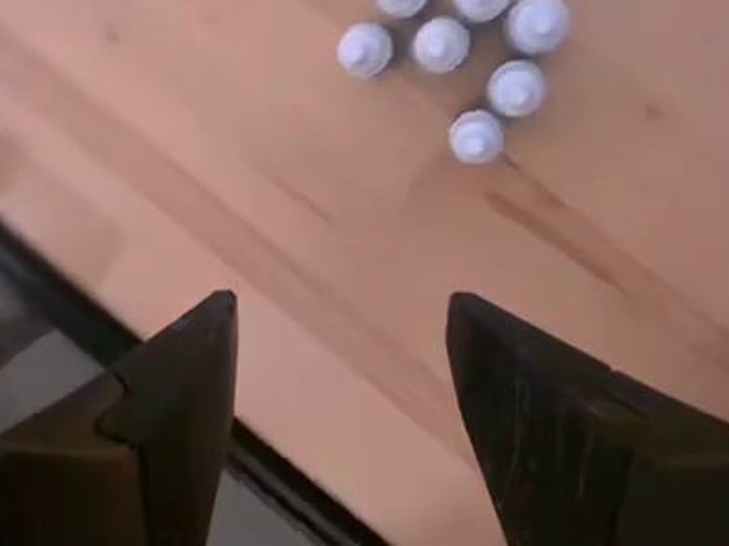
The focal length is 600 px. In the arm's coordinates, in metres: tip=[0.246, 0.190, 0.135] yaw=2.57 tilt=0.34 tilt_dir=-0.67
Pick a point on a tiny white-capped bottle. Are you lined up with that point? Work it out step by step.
Tiny white-capped bottle: at (534, 28)
Going straight down, the gripper lands at: (448, 154)
Gap right in the picture ~ 0.026 m
Gap up in the picture ~ 0.048 m
Picture right, in the arm's axes = (cos(yaw), sin(yaw)) = (cos(2.57), sin(2.57)) = (-0.841, 0.541)
Picture up, in the arm's axes = (-sin(yaw), cos(yaw)) = (-0.541, -0.841)
Move = gap right * picture right + gap up * picture up = 0.026 * (-0.841, 0.541) + 0.048 * (-0.541, -0.841) = (-0.048, -0.026) m
Goal = tip + move = (0.246, 0.190) + (-0.048, -0.026) = (0.198, 0.164) m
Length of the move = sqrt((-0.048)**2 + (-0.026)**2) = 0.055 m
Lined up (within 0.02 m)? 0.055 >= 0.02, so no
